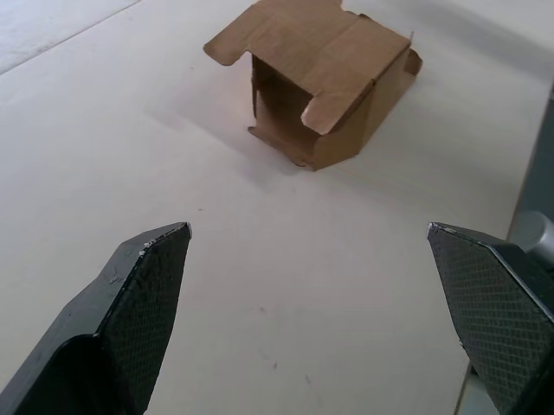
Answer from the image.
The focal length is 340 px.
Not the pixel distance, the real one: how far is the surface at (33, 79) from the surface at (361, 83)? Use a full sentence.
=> A straight line from the surface at (33, 79) to the surface at (361, 83) would be 25.6 cm long.
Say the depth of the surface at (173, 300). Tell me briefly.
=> The depth of the surface at (173, 300) is 8.3 cm.
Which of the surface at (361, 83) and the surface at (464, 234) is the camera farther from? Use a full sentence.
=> Out of the surface at (361, 83) and the surface at (464, 234), the one further from the camera is the surface at (361, 83).
